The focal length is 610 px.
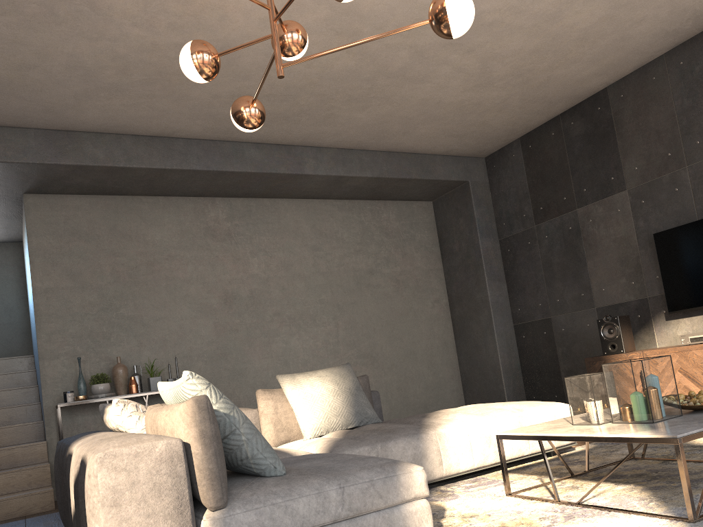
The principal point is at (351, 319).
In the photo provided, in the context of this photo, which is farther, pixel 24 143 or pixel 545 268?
pixel 545 268

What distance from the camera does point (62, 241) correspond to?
5.60 m

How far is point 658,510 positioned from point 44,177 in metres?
5.16

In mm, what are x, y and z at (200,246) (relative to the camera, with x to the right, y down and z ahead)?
(-1550, -748, 6207)

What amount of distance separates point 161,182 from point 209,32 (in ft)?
6.58

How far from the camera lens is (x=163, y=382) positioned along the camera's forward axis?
8.02 ft

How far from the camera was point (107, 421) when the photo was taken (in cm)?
283

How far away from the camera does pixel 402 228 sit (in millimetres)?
7454

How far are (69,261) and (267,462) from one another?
4306 mm

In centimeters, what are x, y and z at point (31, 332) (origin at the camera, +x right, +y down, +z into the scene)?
(-362, 15, 685)

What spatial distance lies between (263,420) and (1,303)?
4.64m

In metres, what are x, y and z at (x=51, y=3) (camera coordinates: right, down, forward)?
(-1.73, -1.82, 3.50)

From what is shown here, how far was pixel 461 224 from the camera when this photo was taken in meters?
7.28

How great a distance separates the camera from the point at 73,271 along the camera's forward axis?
5598 millimetres

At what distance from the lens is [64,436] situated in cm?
536

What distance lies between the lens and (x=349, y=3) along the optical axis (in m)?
3.90

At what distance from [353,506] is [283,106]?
403cm

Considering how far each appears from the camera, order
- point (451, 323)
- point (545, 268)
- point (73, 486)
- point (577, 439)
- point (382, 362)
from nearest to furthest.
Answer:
point (73, 486)
point (577, 439)
point (545, 268)
point (382, 362)
point (451, 323)

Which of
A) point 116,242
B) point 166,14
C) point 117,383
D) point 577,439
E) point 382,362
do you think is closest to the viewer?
point 577,439

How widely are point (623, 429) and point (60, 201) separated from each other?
5209mm

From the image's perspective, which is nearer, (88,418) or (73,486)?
(73,486)

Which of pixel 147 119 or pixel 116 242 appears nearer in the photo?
pixel 147 119

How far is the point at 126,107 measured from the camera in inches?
190
